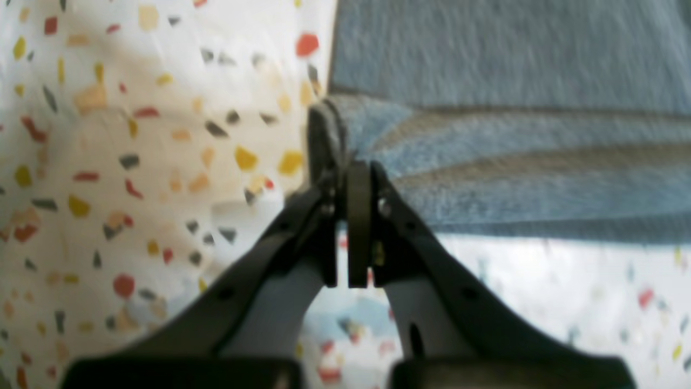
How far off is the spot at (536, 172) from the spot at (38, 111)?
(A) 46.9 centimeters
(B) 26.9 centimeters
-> B
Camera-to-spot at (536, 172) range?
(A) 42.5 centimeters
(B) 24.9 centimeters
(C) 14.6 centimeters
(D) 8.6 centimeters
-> C
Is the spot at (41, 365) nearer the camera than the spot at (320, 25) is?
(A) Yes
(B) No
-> B
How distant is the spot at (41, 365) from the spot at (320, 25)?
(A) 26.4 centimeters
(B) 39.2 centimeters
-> A
